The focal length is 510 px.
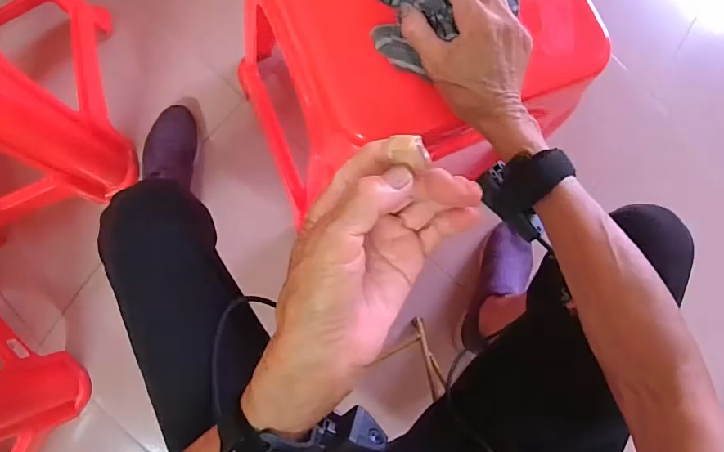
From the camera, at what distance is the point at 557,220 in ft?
1.104

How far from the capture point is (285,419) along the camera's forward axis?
0.838ft

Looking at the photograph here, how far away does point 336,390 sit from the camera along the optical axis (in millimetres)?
259

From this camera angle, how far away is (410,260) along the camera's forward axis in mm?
280

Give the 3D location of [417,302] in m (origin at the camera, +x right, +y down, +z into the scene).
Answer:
(0.092, 0.129, 0.837)

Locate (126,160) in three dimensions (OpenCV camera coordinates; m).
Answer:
(-0.380, -0.100, 0.744)

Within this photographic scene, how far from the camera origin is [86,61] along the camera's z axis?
0.667 metres

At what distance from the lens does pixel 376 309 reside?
0.863 feet

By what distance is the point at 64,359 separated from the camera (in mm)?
699

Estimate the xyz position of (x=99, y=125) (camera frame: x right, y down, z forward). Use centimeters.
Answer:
(-40.0, -14.5, 67.9)

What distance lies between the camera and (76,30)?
664 mm

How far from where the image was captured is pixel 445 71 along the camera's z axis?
353mm
